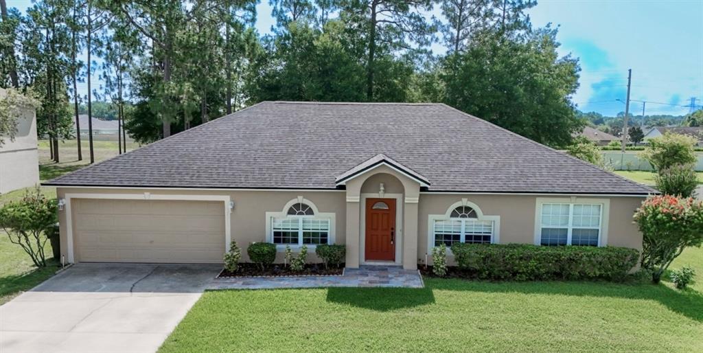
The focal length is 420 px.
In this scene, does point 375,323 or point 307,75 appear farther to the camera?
point 307,75

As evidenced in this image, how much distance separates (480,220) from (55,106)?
4014 centimetres

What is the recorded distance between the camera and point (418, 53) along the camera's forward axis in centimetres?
3712

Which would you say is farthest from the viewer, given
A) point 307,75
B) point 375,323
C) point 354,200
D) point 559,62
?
point 559,62

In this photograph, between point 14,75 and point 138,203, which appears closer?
point 138,203

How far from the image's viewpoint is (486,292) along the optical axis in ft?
39.6

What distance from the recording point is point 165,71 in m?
29.4

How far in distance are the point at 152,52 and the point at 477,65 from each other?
25.2 m

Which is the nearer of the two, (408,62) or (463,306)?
(463,306)

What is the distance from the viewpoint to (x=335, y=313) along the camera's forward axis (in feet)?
34.8

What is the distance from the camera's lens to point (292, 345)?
9.03 metres

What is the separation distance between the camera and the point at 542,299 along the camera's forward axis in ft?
38.3

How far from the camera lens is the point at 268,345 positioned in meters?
9.05

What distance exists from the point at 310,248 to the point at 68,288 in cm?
720

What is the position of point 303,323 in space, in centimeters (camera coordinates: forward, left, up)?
(1004, 115, -349)

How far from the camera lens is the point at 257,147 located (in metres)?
16.0

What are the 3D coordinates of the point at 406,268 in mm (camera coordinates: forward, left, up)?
(13992, -1800, -3046)

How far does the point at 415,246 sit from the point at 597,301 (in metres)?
5.32

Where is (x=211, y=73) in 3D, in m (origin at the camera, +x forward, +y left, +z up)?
(31.61, 10.46, 7.65)

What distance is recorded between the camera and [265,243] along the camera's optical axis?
1416cm

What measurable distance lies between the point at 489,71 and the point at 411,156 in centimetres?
2049

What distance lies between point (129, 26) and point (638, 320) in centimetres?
3432

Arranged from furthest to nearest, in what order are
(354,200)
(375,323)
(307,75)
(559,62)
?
(559,62)
(307,75)
(354,200)
(375,323)
